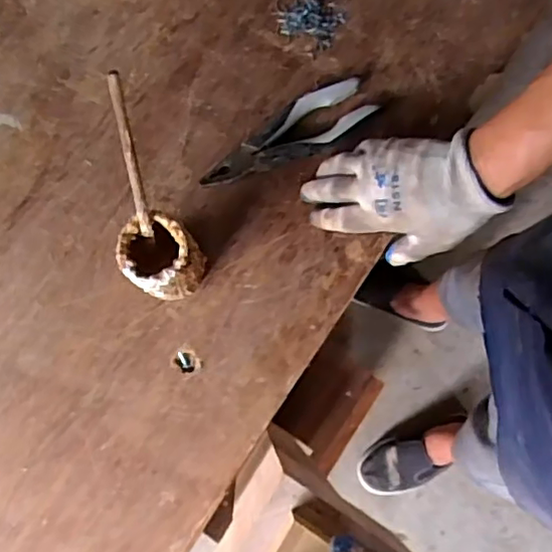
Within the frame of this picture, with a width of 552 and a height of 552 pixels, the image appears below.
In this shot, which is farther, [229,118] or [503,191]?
[229,118]

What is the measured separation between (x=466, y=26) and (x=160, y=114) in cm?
33.9

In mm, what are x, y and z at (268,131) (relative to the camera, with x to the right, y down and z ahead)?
(-7, -150, 605)

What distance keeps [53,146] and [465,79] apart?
43.4cm

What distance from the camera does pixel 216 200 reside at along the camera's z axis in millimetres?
599

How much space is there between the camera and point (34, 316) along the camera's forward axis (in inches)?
22.61

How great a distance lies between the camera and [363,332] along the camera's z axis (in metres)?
1.31

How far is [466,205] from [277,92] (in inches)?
9.40

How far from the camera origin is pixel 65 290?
22.83 inches

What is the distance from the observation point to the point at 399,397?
1259mm

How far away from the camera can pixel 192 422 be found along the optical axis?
0.56 meters

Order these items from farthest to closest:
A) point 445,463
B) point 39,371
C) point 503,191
point 445,463 → point 39,371 → point 503,191

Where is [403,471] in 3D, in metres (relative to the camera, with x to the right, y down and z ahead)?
(0.247, 0.375, 1.197)

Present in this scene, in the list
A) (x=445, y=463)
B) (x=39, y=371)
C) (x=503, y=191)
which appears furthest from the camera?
(x=445, y=463)

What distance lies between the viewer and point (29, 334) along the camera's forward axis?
0.57 meters

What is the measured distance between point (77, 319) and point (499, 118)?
41.8 cm

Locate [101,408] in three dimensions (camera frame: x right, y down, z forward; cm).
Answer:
(-16.2, 12.1, 56.0)

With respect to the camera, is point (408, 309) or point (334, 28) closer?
point (334, 28)

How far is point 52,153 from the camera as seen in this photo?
0.60 meters

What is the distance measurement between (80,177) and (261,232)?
0.635ft

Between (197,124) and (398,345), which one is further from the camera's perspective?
(398,345)

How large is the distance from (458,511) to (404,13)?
99.1 cm

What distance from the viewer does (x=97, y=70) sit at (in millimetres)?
610
